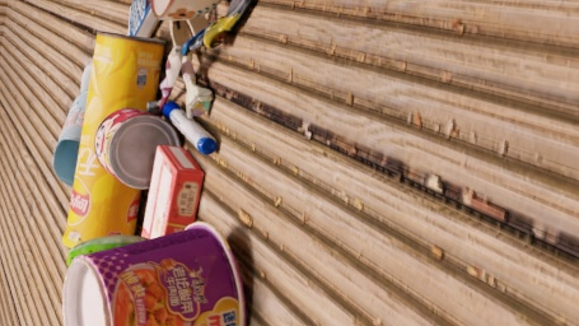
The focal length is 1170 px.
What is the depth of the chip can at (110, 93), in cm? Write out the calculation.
Edge pixels: (131, 37), (99, 237)
Real size across the view: about 19.9 cm
Apparent size = sqrt((131 - 99)^2 + (237 - 37)^2) = 203 px
Depth = focal length * real size / apparent size = 1170 * 19.9 / 203 = 114.7 cm
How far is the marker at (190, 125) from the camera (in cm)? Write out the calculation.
Edge pixels: (165, 103), (214, 152)
Real size across the view: about 5.9 cm
Apparent size = sqrt((214 - 165)^2 + (152 - 103)^2) = 69 px
Depth = focal length * real size / apparent size = 1170 * 5.9 / 69 = 100.0 cm
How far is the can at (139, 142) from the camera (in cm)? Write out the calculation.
Edge pixels: (160, 115), (116, 179)
Real size across the view: about 7.0 cm
Apparent size = sqrt((160 - 116)^2 + (179 - 115)^2) = 78 px
Depth = focal length * real size / apparent size = 1170 * 7.0 / 78 = 105.0 cm
